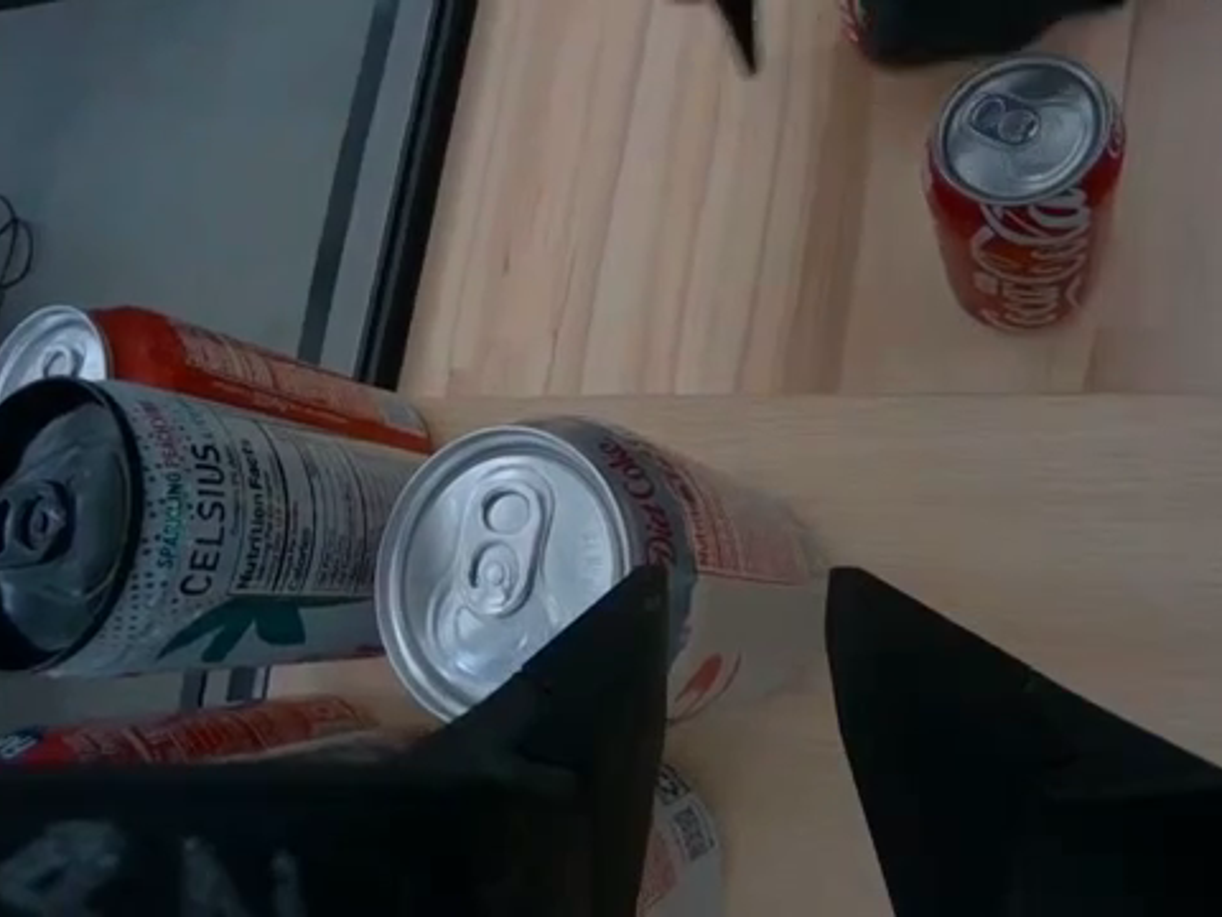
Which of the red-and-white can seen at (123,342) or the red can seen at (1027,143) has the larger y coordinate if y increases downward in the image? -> the red-and-white can
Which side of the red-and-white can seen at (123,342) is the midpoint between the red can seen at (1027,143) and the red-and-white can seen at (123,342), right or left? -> right
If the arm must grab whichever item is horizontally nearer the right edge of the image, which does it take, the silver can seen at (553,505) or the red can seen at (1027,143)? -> the red can
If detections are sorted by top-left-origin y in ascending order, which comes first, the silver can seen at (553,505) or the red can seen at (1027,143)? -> the red can
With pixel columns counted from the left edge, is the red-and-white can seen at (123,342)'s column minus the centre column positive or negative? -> negative
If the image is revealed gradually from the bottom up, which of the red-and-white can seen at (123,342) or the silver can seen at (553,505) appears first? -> the silver can
